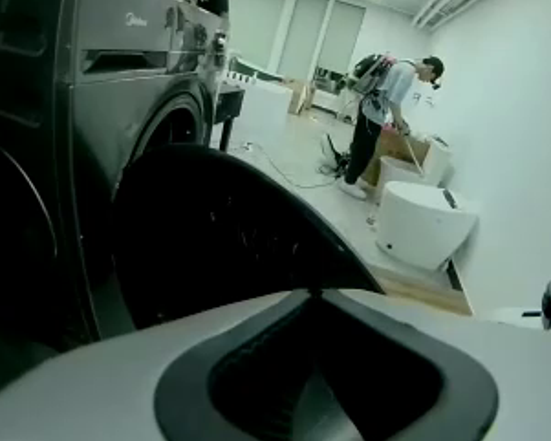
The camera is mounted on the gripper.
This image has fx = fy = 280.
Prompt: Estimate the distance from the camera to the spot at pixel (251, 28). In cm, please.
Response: 452.1

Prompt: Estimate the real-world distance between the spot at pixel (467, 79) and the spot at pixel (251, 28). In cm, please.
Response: 412.6

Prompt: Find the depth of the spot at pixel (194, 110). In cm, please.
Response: 66.1

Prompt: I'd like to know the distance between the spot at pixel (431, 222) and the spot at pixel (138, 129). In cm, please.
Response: 168.3

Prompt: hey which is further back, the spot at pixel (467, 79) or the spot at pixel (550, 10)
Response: spot at pixel (467, 79)

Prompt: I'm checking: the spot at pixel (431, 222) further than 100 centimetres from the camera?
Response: Yes.

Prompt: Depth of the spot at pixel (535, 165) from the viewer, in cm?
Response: 112.5

